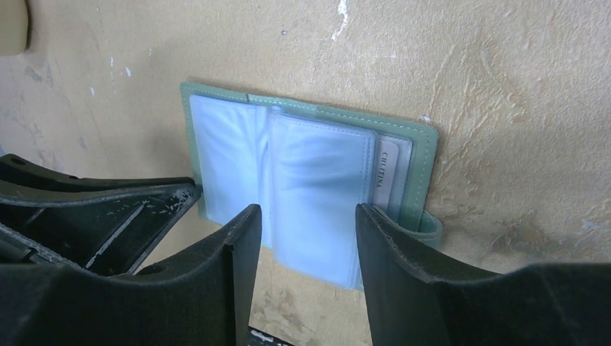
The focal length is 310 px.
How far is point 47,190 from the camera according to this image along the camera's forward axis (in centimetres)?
18.4

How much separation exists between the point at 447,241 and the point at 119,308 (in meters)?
0.14

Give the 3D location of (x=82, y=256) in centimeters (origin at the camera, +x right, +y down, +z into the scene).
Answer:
(-14.1, 4.8, 19.0)

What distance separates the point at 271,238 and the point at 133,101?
6.31 inches

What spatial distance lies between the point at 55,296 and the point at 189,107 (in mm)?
190

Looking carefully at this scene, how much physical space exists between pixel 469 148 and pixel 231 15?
136mm

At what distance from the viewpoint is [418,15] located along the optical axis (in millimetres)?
118

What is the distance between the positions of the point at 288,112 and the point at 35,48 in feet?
1.04

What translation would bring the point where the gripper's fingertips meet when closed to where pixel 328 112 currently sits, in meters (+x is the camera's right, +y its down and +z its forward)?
(0.010, -0.047, 0.003)

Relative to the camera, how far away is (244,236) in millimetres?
109

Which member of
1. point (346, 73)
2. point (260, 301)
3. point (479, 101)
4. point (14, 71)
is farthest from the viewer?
point (14, 71)

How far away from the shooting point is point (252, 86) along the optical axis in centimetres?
17.5

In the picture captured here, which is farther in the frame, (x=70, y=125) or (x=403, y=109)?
(x=70, y=125)

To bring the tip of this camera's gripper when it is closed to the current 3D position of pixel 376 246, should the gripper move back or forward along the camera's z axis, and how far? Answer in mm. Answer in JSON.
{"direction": "back", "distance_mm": 47}

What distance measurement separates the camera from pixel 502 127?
117 mm

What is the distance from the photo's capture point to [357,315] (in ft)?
0.65

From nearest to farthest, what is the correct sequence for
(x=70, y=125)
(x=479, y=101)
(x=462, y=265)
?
(x=462, y=265) → (x=479, y=101) → (x=70, y=125)

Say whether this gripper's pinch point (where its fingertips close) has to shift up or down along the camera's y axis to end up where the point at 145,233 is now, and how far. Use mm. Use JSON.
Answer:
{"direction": "down", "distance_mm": 21}

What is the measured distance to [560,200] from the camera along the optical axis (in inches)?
4.52

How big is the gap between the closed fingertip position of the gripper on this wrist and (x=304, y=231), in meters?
0.03

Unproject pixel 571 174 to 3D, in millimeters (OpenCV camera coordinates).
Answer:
(93, -2, 110)

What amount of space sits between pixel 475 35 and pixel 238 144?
0.432 feet

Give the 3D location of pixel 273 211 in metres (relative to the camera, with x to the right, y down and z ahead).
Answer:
(-0.023, 0.020, 0.186)

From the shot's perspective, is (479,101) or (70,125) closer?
(479,101)

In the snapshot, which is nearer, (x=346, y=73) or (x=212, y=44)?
(x=346, y=73)

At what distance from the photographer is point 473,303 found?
48 millimetres

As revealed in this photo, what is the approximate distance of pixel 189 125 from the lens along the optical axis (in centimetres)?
21.2
